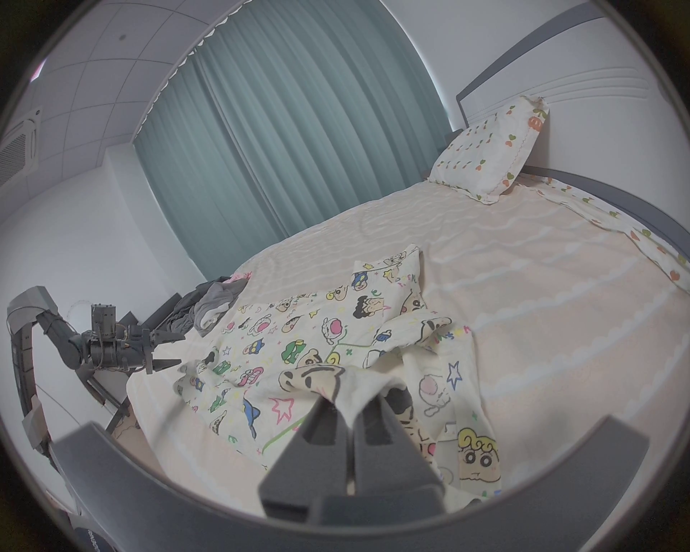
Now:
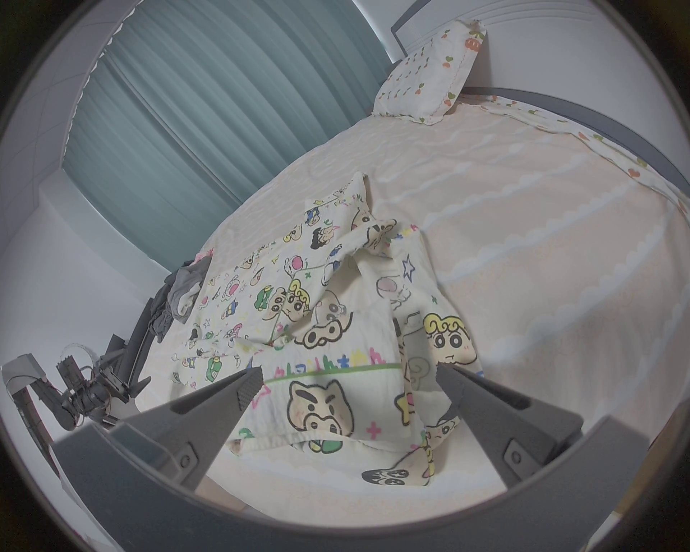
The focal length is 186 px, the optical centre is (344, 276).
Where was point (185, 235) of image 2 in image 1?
[228, 248]
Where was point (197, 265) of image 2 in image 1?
[232, 285]
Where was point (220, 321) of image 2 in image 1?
[241, 356]
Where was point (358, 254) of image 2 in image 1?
[406, 348]
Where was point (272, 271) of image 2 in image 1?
[308, 326]
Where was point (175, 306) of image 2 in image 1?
[200, 318]
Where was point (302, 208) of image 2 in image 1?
[349, 266]
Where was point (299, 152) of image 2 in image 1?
[353, 202]
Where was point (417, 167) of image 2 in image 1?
[473, 253]
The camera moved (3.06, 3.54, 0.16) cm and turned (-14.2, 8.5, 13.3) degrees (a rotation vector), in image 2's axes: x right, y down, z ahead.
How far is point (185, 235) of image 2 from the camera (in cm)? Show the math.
Same point in image 1: (228, 248)
Lens distortion: too large to triangulate
Depth by eye ≈ 164.6 cm
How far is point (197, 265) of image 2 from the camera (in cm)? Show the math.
Same point in image 1: (232, 285)
Lens distortion: too large to triangulate
Depth by eye ≈ 68.2 cm
